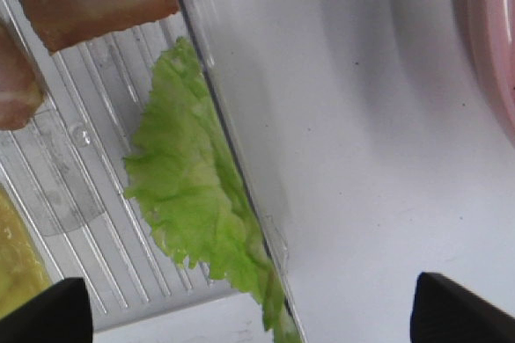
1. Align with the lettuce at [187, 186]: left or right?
Left
